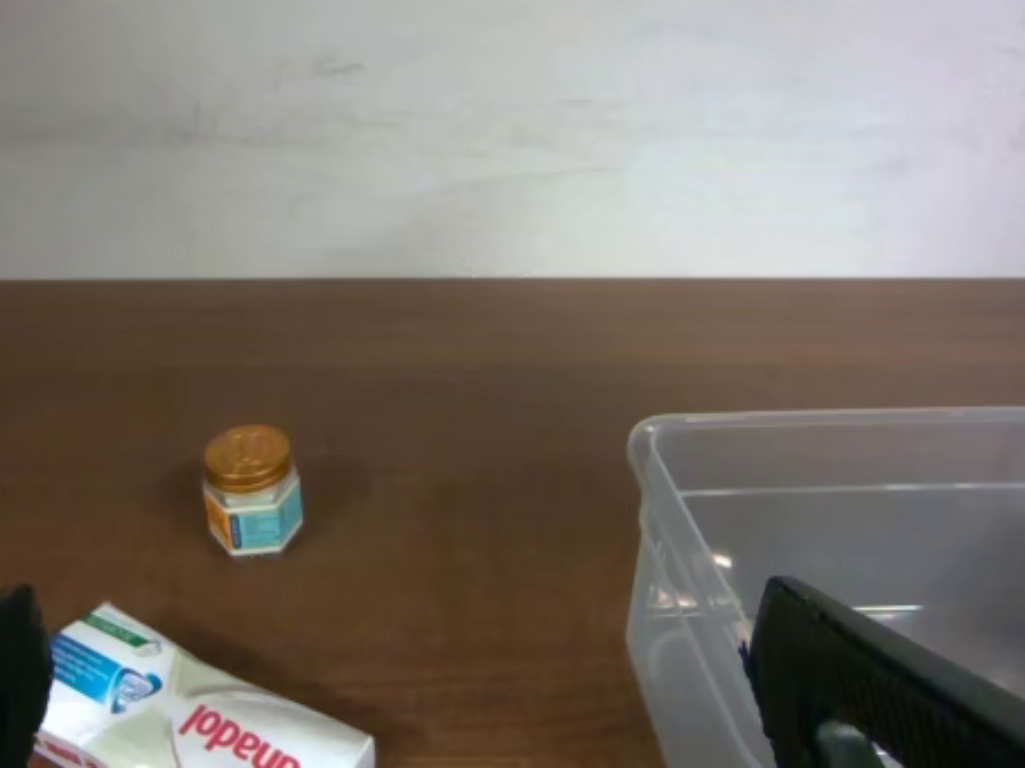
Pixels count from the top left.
### If I push the container seen at (942, 511) from its left side, will it move toward the centre or away from the centre of the photo?
away from the centre

### After spinning the image half a turn, is the container seen at (942, 511) on the left-hand side?
yes

### If you counted objects on each side of the photo's vertical midline, which side's count, right or left, would include the white toothpaste box seen at (150, 710)?
left

